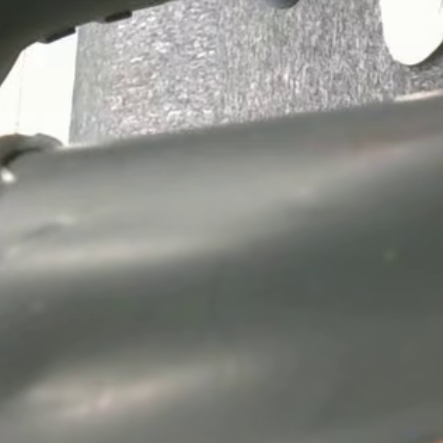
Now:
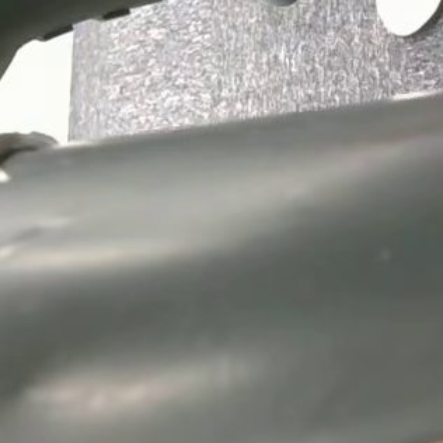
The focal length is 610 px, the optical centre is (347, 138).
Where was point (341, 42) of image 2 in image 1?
[346, 67]
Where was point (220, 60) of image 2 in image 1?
[224, 78]
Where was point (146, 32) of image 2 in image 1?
[151, 45]
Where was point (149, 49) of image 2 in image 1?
[153, 62]
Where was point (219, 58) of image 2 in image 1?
[223, 75]
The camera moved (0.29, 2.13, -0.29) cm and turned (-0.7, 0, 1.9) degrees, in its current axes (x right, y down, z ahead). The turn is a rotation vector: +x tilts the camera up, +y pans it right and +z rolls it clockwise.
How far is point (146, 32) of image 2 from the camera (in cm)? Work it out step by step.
In image 1: (151, 45)
Lens distortion: small
With the camera's turn undone = (151, 45) rotated by (0.7, 0, -1.9) degrees = (148, 44)
Parallax in y = 44 - 32 = 12 px
Pixels from centre = 44 - 138 = -94 px
Depth = (focal length · move down - pixels from centre · move ahead) / parallax = (610 · 2.13 - (-94) · (-0.29)) / 12 = (1299.3 - 27.26) / 12 = 1272.04 / 12 = 106.0 cm
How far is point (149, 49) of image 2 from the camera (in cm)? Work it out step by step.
In image 1: (153, 62)
Lens distortion: small
With the camera's turn undone = (153, 62) rotated by (0.7, 0, -1.9) degrees = (150, 61)
Parallax in y = 61 - 49 = 12 px
Pixels from centre = 61 - 138 = -77 px
Depth = (focal length · move down - pixels from centre · move ahead) / parallax = (610 · 2.13 - (-77) · (-0.29)) / 12 = (1299.3 - 22.33) / 12 = 1276.97 / 12 = 106.4 cm
